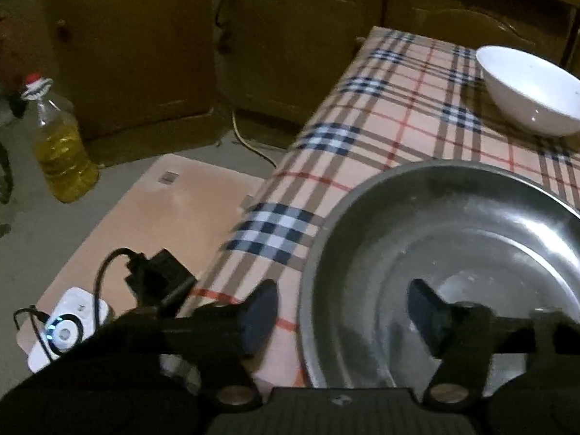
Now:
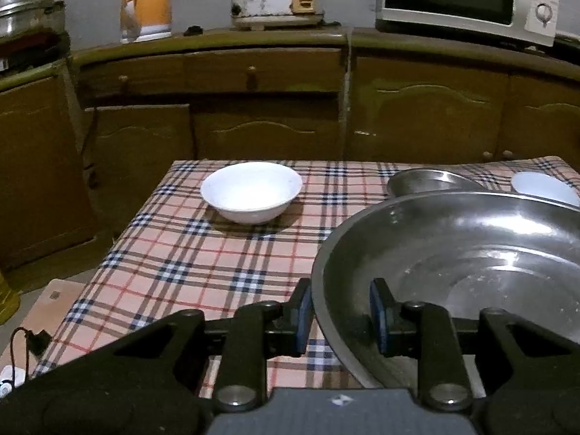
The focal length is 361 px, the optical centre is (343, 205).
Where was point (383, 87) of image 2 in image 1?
out of view
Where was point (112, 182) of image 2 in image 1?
[252, 47]
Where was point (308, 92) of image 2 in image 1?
out of view
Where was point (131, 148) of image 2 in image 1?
[291, 9]
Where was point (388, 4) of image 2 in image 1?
out of view
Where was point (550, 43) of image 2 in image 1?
out of view
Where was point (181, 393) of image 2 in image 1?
on the gripper
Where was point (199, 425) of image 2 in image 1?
on the gripper
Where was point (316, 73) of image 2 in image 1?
out of view
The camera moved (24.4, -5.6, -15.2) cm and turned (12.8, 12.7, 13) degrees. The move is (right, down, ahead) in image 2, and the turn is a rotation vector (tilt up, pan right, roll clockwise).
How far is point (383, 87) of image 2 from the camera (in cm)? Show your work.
In image 1: out of view, so can't triangulate
Depth: about 79.2 cm
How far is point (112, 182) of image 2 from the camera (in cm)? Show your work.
In image 1: (252, 47)
Lens distortion: too large to triangulate
Depth: about 93.0 cm
